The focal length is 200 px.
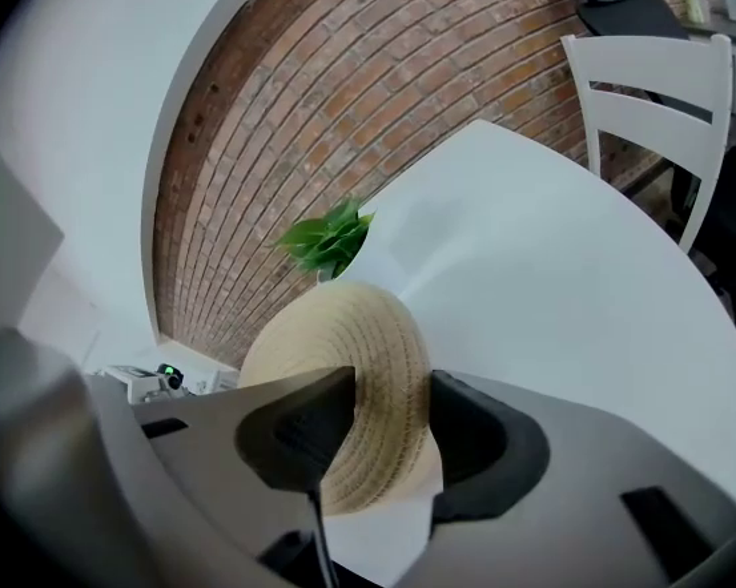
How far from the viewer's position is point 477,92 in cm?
35.2

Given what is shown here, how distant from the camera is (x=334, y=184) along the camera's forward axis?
61.6 cm

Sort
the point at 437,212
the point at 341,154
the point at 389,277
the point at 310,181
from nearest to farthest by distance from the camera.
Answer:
1. the point at 389,277
2. the point at 437,212
3. the point at 341,154
4. the point at 310,181

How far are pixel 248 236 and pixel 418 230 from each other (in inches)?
30.49

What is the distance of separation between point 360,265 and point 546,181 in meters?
0.273

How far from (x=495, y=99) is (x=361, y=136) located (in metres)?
0.422

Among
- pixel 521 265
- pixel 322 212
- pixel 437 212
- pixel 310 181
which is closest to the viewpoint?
pixel 521 265

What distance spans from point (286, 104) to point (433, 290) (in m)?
0.654

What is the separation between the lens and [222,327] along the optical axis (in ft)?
4.852

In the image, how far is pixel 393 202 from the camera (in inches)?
19.14

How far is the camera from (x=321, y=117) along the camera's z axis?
45.6cm

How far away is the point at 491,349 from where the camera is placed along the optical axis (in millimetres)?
167

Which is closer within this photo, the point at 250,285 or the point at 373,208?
the point at 373,208

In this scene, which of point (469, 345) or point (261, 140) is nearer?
point (469, 345)

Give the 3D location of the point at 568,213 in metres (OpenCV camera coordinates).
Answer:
(0.220, -0.085, 0.147)

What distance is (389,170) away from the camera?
57.0 centimetres

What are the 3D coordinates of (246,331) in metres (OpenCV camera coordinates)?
(-0.950, 0.308, 1.488)

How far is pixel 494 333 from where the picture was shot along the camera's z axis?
0.172m

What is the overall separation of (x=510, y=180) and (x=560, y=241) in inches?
5.70

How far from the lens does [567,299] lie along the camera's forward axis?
129 millimetres

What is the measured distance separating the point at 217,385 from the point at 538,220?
8.650 feet

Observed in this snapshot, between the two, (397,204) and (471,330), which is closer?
(471,330)

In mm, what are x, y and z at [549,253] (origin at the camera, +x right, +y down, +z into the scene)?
(185, -38, 156)
